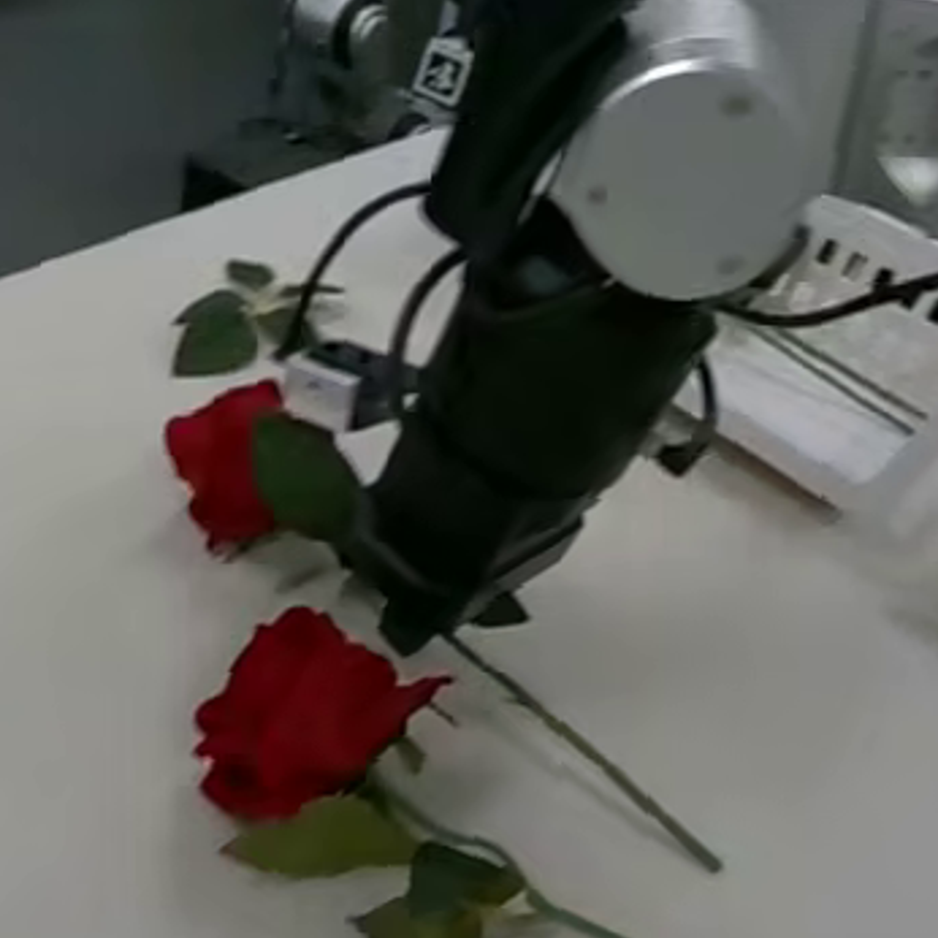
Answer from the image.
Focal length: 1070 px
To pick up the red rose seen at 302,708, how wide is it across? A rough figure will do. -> 8 cm
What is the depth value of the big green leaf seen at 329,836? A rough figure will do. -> 37 cm
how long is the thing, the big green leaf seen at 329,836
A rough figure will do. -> 6 cm
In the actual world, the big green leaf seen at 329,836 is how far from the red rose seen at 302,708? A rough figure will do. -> 5 cm
